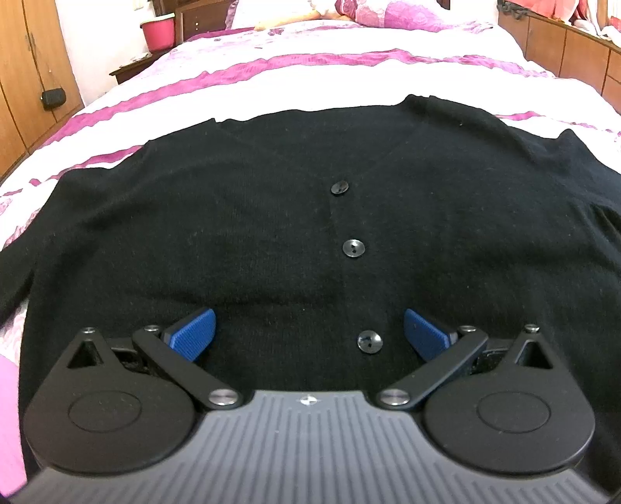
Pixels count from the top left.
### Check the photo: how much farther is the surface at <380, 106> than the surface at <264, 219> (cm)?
About 11.2 cm

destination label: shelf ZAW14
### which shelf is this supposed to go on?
it should go on shelf ZAW14.

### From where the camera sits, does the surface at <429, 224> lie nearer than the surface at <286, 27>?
Yes

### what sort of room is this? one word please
bedroom

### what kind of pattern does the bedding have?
it's white with wavy pink stripes.

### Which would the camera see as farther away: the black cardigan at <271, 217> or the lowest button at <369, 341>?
The black cardigan

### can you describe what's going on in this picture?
a black button-up garment is spread out flat on a bed, with a gripper with blue pads on its fingers reaching in from the bottom of the view. there are wooden furniture pieces around the room and a reddish pot off to the upper left.

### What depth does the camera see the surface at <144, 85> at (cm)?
About 66.5 cm

